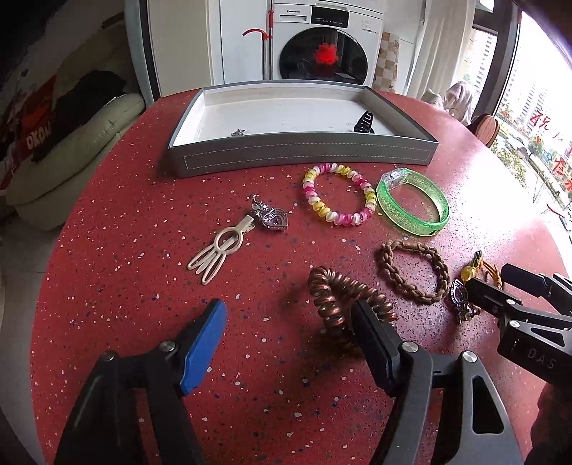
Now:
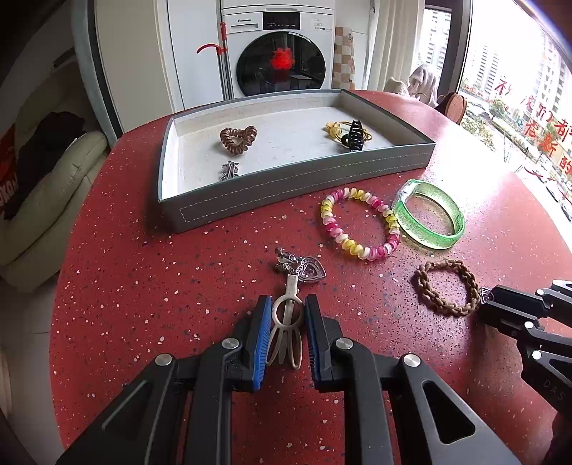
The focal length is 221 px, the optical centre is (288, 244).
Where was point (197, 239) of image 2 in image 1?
[195, 184]
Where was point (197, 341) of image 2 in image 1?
[168, 259]
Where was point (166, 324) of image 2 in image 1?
[149, 243]
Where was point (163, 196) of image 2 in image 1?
[173, 144]
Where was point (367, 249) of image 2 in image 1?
[335, 213]
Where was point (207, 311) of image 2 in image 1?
[183, 238]
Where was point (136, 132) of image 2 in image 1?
[171, 98]
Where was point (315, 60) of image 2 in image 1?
[359, 60]
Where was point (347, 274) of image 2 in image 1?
[310, 231]
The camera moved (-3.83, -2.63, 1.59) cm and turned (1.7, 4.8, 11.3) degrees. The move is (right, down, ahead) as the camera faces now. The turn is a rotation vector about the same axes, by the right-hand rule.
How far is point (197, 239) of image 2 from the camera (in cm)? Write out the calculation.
Same point in image 1: (195, 184)
Lens distortion: too large to triangulate
Depth by eye: about 16.3 cm
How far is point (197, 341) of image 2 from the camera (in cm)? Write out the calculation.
Same point in image 1: (168, 259)
Lens distortion: too large to triangulate
Depth by eye: about 11.7 cm
